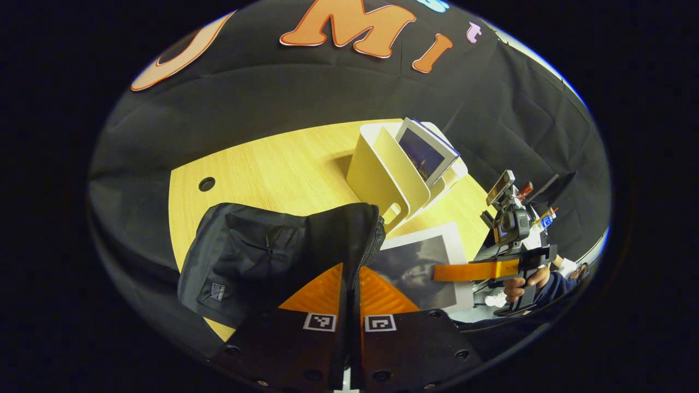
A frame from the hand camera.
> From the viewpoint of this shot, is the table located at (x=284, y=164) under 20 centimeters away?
no
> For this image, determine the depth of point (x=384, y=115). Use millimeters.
747 millimeters
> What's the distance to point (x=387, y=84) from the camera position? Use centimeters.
54.8 centimeters
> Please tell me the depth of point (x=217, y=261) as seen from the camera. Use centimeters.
24.0 centimeters
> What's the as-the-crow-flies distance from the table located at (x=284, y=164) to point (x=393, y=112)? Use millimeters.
613 millimeters
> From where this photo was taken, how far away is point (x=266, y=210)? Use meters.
0.343 meters
